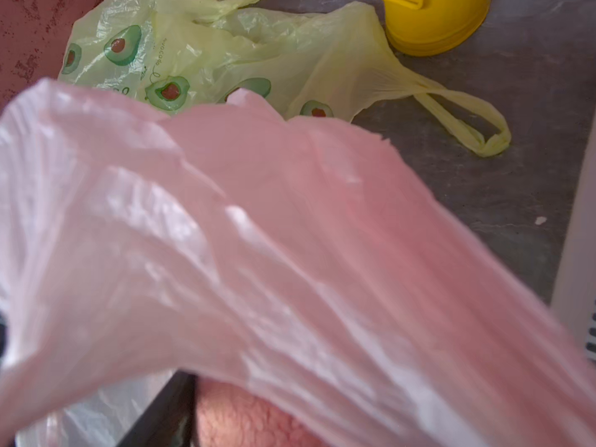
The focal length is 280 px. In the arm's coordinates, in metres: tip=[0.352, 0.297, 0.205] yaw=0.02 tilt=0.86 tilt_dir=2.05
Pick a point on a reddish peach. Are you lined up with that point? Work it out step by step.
Reddish peach: at (259, 435)
Where the gripper would land if it went straight down: (275, 380)
Gap right in the picture ≈ 0.006 m (measured parallel to the ground, though from here the point appears left of the landing spot)
Gap up in the picture ≈ -0.008 m
Picture right, in the arm's axes = (cos(yaw), sin(yaw)) = (cos(0.02), sin(0.02)) = (1.000, 0.020)
Picture up, in the arm's axes = (-sin(yaw), cos(yaw)) = (-0.020, 1.000)
Move = gap right × picture right + gap up × picture up = 0.006 × (1.000, 0.020) + (-0.008) × (-0.020, 1.000) = (0.006, -0.008) m
Goal = tip + move = (0.352, 0.297) + (0.006, -0.008) = (0.358, 0.289) m
Distance to move = √(0.006² + (-0.008)²) = 0.010 m
Lined up (within 0.02 m)? 0.010 < 0.02, so yes
